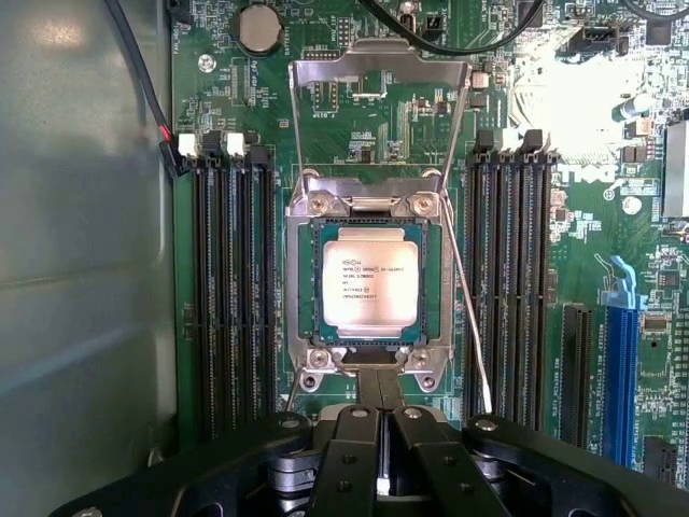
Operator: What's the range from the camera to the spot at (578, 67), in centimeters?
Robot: 19.1cm
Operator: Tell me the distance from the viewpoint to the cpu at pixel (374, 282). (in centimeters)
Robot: 18.9cm
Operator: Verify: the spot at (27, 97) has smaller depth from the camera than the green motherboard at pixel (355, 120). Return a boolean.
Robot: True
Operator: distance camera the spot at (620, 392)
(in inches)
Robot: 7.5in
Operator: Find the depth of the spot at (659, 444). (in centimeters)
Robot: 19.6cm
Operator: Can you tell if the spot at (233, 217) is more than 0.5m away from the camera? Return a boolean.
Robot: False
